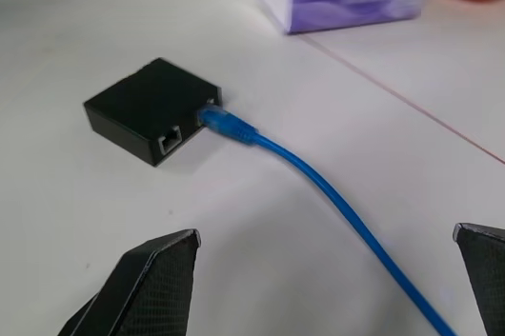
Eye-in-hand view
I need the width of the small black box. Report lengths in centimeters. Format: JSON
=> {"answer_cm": 5.7}
